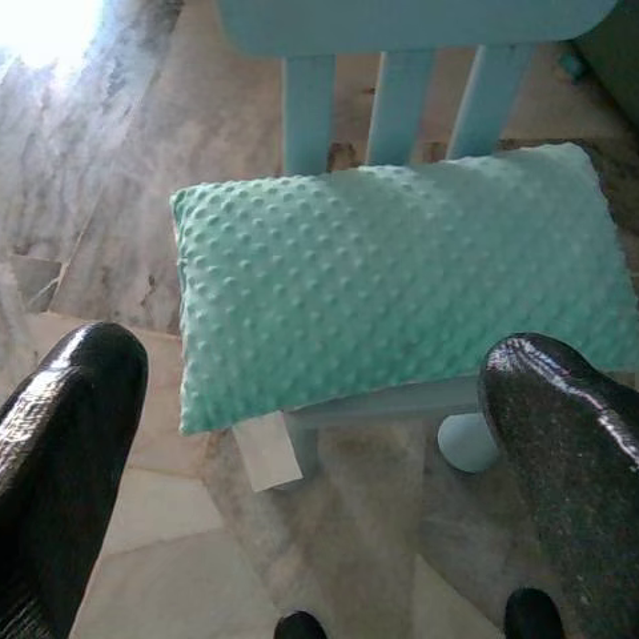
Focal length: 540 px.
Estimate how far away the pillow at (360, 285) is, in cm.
49.7
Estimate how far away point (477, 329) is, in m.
0.464
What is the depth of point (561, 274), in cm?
46.9
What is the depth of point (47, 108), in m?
1.086
